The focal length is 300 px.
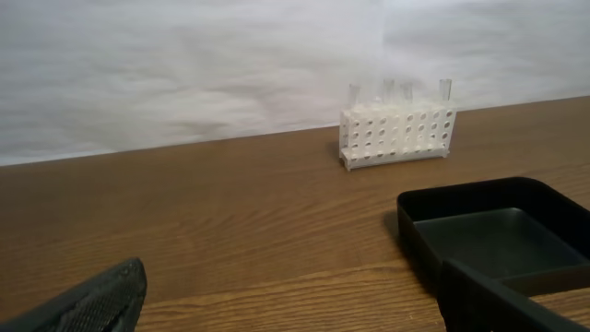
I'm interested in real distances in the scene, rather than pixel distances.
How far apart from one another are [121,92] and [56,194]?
210mm

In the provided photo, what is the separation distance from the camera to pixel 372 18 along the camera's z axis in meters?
0.561

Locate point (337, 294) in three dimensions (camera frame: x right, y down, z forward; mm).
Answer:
(48, 125, 293)

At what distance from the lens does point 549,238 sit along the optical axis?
0.335 metres

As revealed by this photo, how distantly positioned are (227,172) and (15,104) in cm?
41.8

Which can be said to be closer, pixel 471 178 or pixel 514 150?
pixel 471 178

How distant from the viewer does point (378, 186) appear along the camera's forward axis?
44.8 cm

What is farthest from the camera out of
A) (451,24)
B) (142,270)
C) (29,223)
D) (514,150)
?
(451,24)

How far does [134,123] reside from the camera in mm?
592

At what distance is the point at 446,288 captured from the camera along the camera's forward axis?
8.9cm

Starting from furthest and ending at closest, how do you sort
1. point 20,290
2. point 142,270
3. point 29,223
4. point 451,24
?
point 451,24, point 29,223, point 20,290, point 142,270

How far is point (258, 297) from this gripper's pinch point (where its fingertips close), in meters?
0.223

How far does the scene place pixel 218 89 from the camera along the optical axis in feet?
1.915

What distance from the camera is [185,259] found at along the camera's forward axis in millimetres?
348

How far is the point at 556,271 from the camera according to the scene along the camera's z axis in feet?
0.838

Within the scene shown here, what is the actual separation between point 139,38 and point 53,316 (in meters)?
0.566

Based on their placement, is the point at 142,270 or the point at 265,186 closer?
the point at 142,270

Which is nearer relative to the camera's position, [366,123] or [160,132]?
[366,123]

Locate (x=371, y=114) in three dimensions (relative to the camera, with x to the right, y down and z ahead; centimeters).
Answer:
(12.8, -8.1, 46.2)

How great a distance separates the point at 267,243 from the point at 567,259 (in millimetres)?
320

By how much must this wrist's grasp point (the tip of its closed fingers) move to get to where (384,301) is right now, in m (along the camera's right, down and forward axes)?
(0.092, 0.092, 0.187)

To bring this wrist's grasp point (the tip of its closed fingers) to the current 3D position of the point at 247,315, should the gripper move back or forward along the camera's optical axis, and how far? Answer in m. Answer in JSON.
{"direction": "forward", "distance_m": 0.183}

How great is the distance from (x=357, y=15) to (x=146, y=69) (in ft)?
1.325

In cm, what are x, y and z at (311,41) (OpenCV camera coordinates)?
(4.3, -23.7, 56.5)

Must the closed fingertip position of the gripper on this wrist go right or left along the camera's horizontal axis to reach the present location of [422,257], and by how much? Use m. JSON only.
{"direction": "right", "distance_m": 0.137}

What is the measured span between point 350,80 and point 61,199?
56.1cm

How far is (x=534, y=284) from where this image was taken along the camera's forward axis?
0.261 metres
